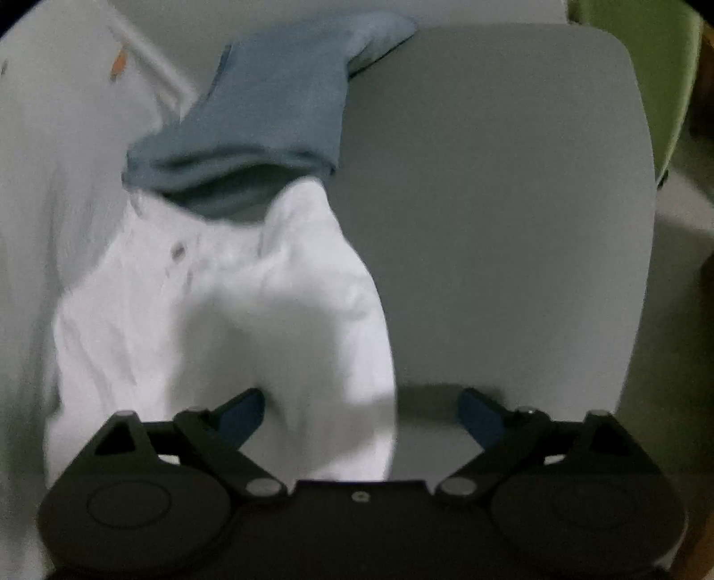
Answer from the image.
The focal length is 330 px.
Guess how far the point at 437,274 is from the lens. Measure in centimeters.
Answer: 15.5cm
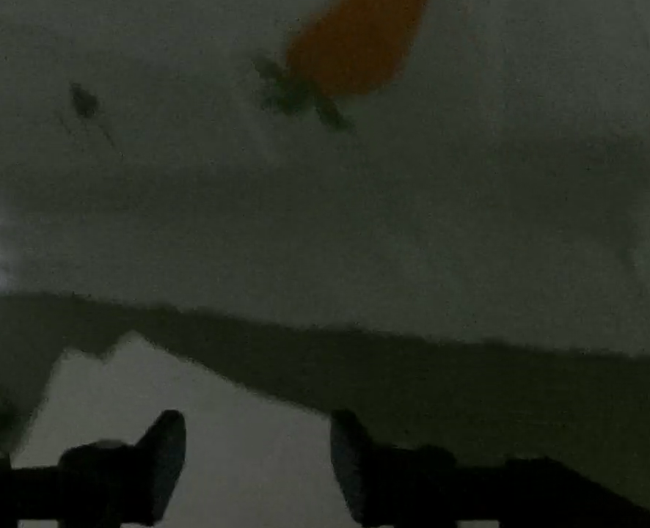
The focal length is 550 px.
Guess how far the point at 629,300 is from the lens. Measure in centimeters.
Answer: 19.9cm
